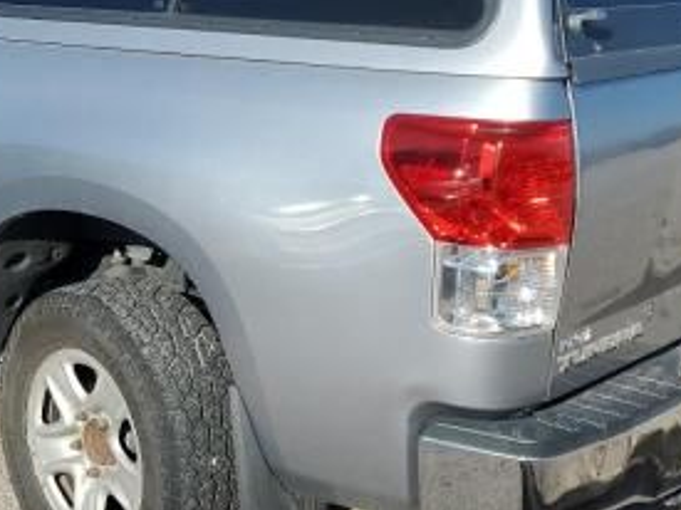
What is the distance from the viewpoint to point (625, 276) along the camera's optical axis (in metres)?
2.72

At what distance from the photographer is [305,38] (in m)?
2.64

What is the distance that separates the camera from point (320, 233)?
2522mm

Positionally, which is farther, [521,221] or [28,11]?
[28,11]

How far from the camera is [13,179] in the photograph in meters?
3.05

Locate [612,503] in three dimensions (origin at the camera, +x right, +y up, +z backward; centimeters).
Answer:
(57, -52, -271)

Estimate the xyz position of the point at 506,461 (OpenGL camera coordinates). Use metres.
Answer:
(0.32, -0.40, -2.46)

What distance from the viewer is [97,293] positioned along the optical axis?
9.96 feet

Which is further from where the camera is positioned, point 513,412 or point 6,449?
point 6,449

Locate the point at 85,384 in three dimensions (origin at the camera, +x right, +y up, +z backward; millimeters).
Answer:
(-669, -344, -3145)

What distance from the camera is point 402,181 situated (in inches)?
96.2

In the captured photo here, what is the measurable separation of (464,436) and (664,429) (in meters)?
0.52

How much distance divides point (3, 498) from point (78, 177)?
1292mm

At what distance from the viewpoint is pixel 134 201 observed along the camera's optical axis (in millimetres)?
2788

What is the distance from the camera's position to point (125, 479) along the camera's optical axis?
119 inches

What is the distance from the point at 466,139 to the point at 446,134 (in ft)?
0.13

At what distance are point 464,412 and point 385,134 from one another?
59 cm

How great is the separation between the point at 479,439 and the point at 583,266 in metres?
0.41

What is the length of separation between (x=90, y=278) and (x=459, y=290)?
1.21 m

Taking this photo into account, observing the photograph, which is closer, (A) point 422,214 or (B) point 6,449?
(A) point 422,214

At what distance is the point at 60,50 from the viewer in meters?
3.04
